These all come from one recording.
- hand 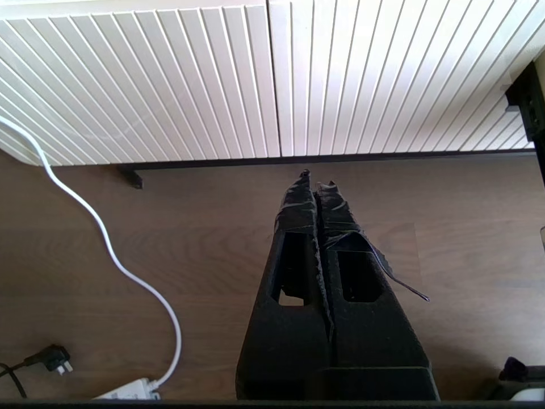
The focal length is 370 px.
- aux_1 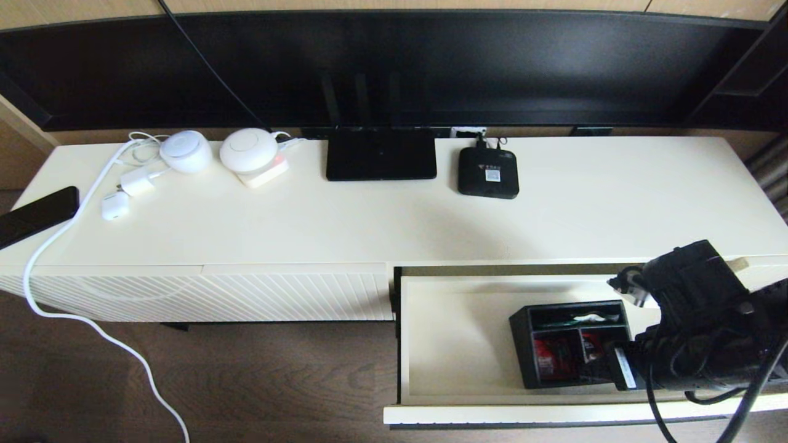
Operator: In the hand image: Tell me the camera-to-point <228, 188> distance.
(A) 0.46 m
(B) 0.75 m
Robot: B
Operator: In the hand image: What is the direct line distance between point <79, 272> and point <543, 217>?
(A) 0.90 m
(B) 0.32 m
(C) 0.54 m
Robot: A
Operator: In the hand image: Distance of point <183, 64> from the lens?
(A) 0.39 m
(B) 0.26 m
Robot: A
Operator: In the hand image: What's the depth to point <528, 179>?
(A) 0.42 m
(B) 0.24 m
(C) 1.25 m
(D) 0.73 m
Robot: D
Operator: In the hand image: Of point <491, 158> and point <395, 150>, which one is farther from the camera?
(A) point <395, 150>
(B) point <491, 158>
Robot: B
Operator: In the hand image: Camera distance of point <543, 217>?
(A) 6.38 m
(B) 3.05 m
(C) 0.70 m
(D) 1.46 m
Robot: C
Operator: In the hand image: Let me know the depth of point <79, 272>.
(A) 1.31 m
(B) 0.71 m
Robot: B
